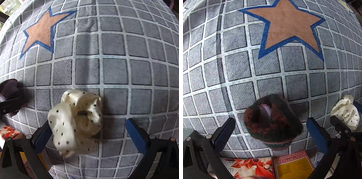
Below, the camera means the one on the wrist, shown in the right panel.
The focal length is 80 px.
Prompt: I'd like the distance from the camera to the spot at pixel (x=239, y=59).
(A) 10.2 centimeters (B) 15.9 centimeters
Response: A

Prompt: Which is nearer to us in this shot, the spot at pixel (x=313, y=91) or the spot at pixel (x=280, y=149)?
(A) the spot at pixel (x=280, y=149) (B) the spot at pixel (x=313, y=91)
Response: A

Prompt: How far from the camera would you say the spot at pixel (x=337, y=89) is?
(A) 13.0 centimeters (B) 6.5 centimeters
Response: A

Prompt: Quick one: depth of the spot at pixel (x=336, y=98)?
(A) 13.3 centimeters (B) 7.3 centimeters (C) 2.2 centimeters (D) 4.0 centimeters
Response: A

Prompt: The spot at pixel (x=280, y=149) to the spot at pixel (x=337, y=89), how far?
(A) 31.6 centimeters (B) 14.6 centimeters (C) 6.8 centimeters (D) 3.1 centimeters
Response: B

